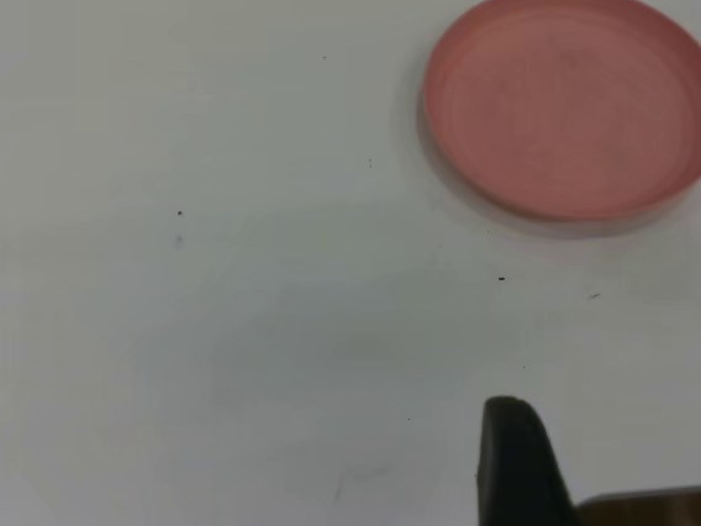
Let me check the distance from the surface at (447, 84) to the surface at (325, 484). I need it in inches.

11.3

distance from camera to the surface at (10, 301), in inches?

18.4

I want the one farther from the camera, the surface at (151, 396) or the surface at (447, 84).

surface at (447, 84)

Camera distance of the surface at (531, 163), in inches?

19.9

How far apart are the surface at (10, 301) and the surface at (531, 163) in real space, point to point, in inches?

13.5

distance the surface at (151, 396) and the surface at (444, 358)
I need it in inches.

6.8

